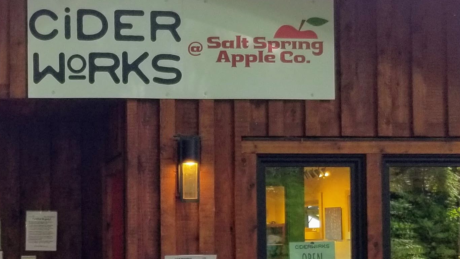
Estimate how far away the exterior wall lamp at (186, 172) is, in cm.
589.9
